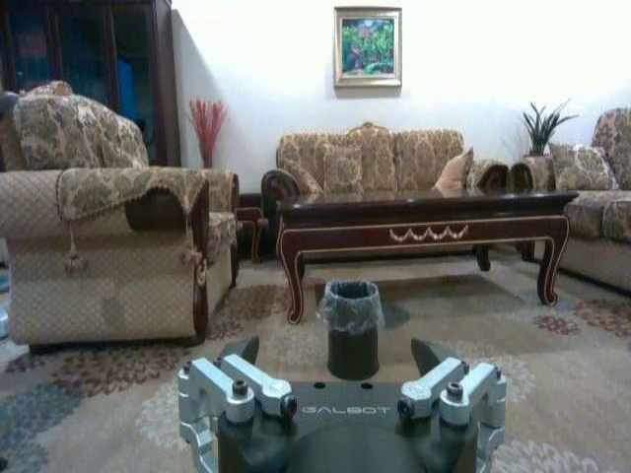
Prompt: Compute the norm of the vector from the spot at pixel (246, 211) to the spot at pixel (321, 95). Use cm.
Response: approx. 142 cm

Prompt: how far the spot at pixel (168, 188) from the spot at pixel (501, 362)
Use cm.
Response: approx. 150 cm

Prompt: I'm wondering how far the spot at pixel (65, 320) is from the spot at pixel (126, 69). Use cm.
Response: approx. 236 cm

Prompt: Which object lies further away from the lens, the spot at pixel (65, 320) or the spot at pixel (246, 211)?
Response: the spot at pixel (246, 211)

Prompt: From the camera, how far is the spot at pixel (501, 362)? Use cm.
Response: approx. 133 cm

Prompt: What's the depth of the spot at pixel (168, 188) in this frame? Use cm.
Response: approx. 133 cm

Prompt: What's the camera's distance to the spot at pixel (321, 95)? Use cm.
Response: approx. 357 cm

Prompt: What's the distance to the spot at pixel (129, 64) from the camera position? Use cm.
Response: approx. 313 cm

